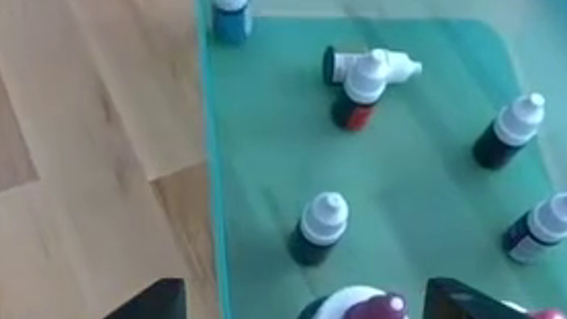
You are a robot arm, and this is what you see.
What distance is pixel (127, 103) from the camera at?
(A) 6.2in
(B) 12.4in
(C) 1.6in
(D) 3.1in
B
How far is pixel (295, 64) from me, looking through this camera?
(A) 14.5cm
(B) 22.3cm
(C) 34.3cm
C
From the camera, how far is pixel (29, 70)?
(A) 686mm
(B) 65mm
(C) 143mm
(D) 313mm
D
